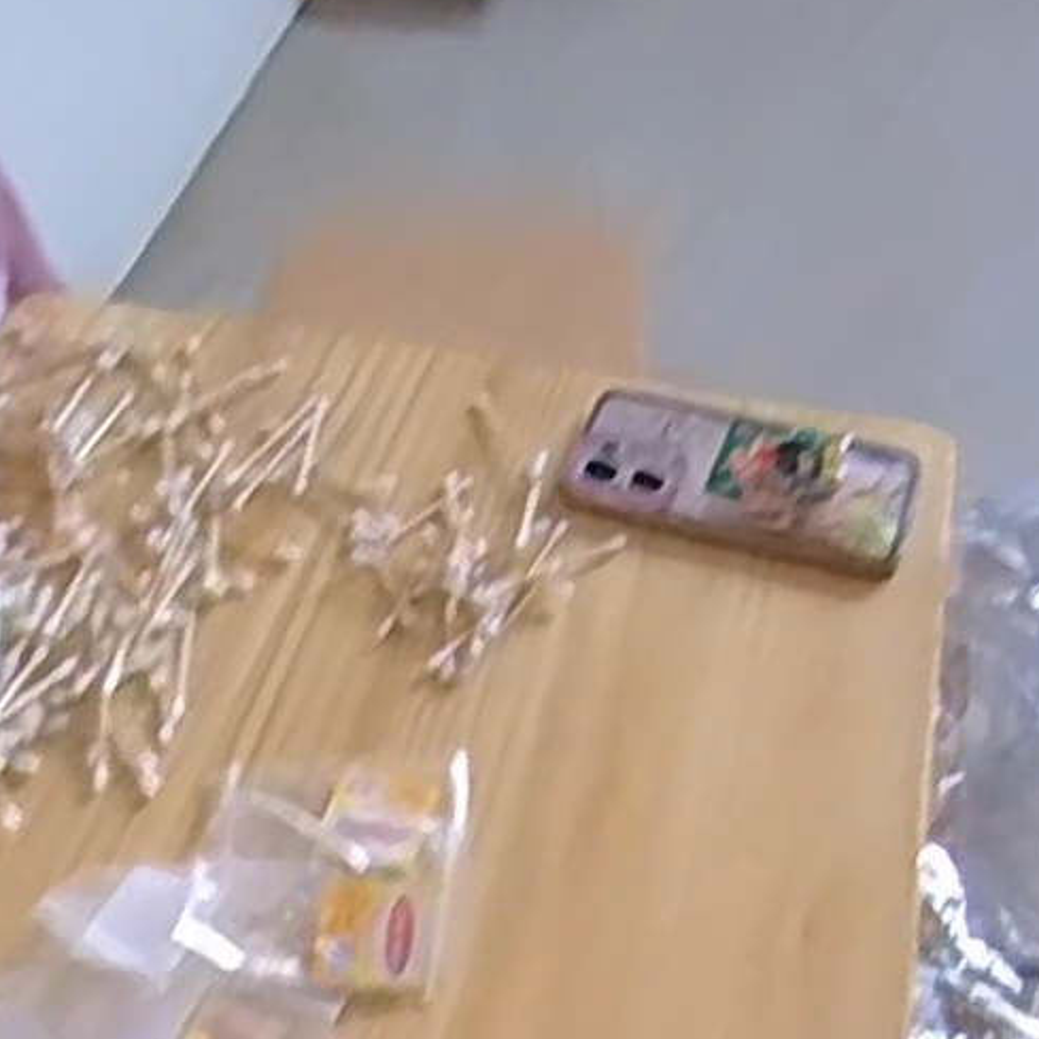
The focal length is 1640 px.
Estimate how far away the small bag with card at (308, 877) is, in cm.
61.1
